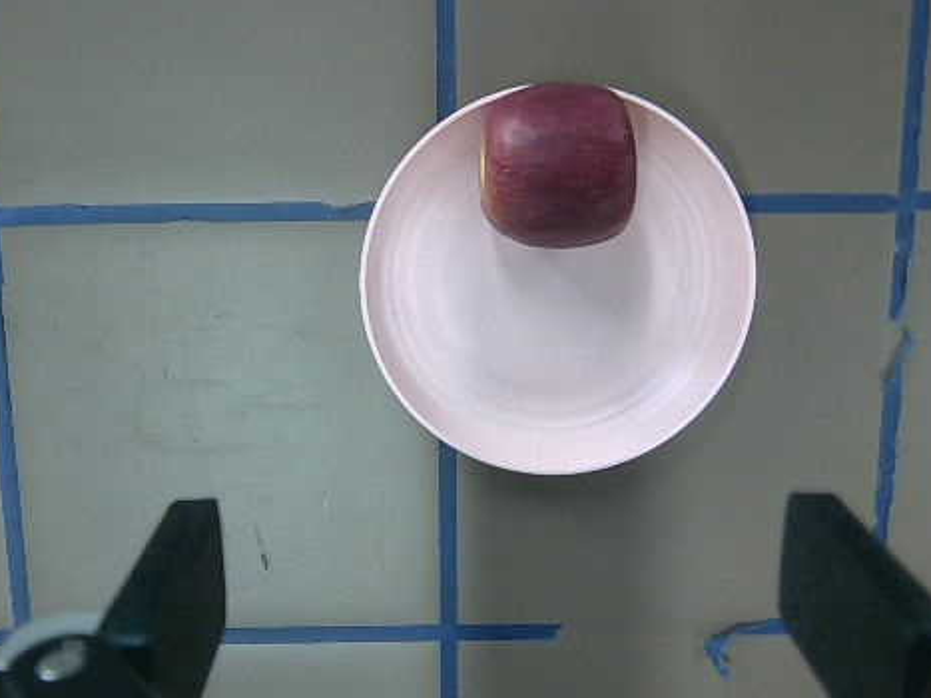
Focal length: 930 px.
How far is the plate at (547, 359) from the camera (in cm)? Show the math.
Actual span ≈ 19.8 cm
Edges: (359, 282), (754, 282)
Apparent span = 754 − 359 = 395 px
Distance = focal length × actual span ÷ apparent span = 930 × 19.8 ÷ 395 = 46.6 cm
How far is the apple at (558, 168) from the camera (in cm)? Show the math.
Actual span ≈ 7.4 cm
Edges: (558, 82), (558, 248)
Apparent span = 248 − 82 = 166 px
Distance = focal length × actual span ÷ apparent span = 930 × 7.4 ÷ 166 = 41.5 cm
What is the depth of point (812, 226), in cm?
48.8
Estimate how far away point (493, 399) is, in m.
0.491
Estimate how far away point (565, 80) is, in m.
0.476
